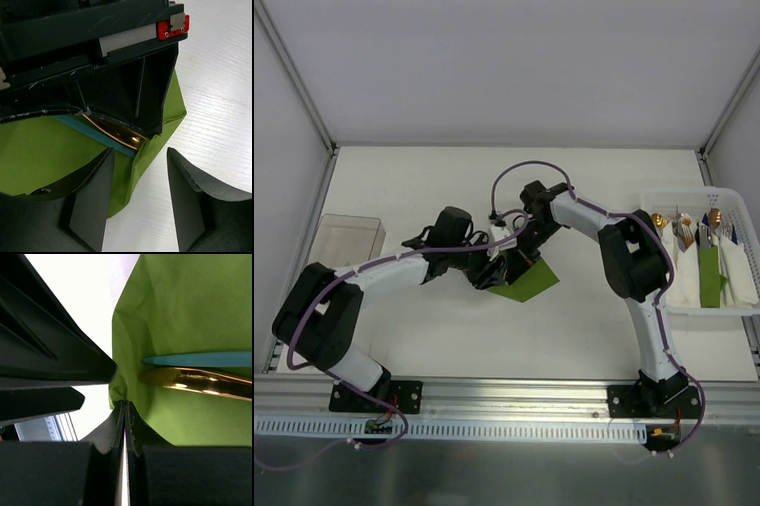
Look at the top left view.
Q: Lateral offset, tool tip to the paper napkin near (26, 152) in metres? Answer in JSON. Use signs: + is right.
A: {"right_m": -0.112}
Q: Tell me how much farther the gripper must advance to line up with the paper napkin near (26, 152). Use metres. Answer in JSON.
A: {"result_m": 0.027}
